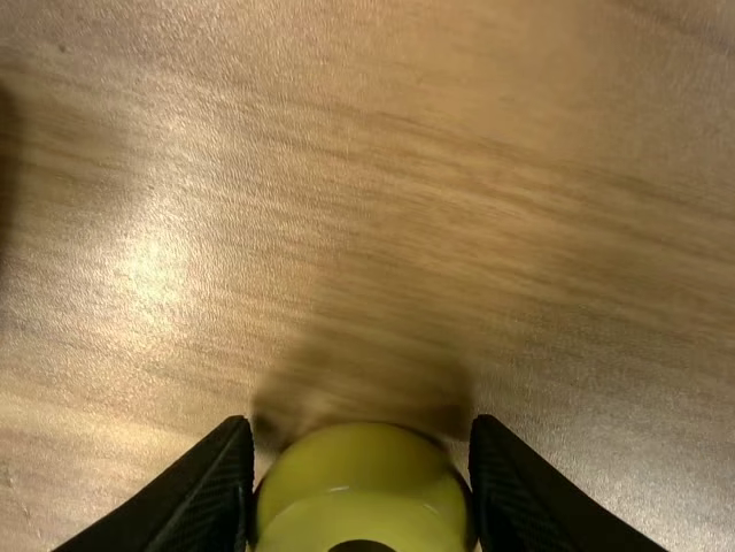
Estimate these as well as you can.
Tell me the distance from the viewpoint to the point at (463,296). about 3.6 in
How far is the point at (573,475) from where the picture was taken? about 4.0 in
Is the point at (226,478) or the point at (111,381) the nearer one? the point at (226,478)
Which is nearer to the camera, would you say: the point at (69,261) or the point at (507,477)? the point at (507,477)
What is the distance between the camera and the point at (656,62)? about 3.0 in
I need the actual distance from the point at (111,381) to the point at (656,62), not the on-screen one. about 4.9 in
